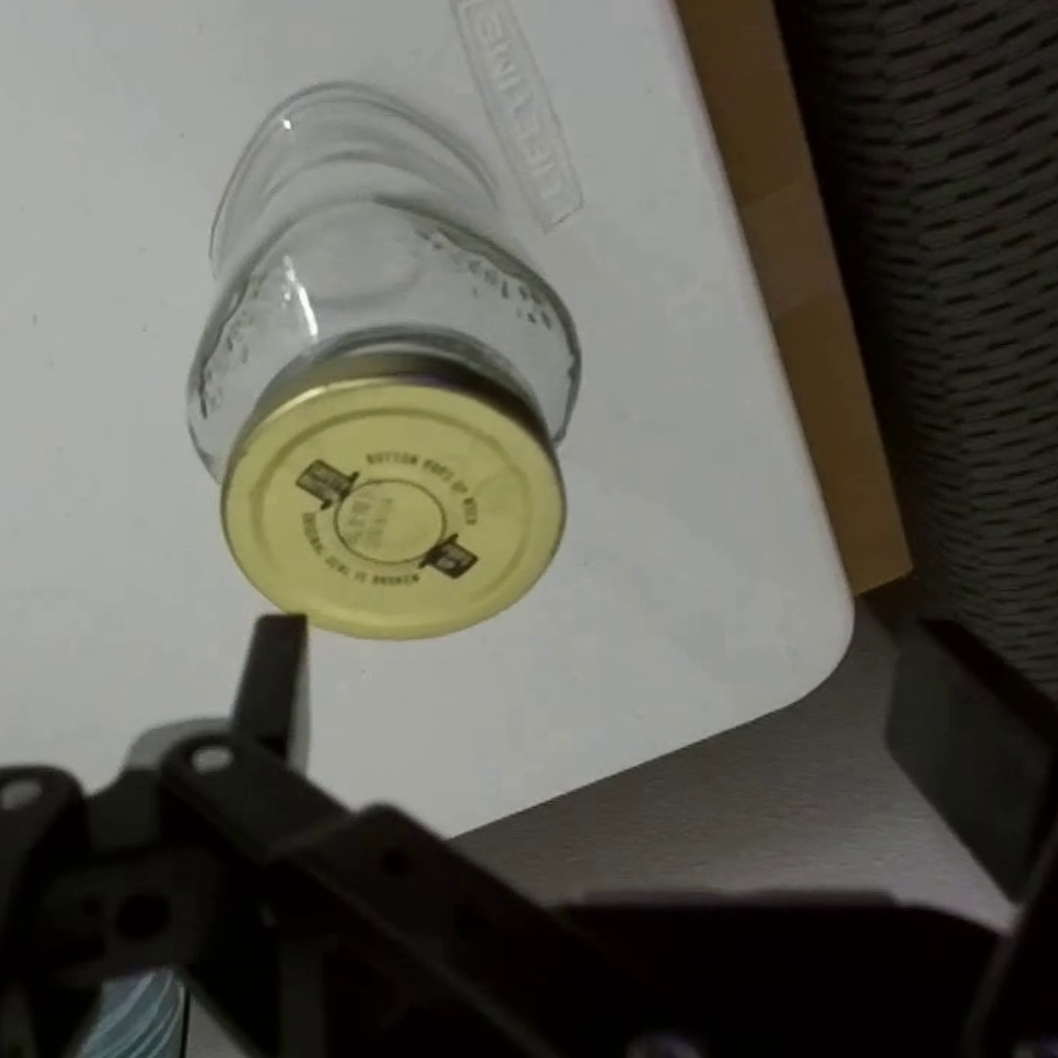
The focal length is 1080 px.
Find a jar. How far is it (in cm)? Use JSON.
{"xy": [390, 362], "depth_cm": 19.2}
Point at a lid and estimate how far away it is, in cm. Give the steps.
Location: (390, 479)
Opposite edges: (224, 495), (562, 495)
Size in the image = 562 − 224 = 338 px
True size ≈ 6.3 cm
Distance from the camera = focal length × true size / size in the image = 1080 × 6.3 / 338 = 20.1 cm
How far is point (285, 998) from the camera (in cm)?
9.8
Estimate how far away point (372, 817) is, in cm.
9.7
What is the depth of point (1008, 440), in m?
0.509
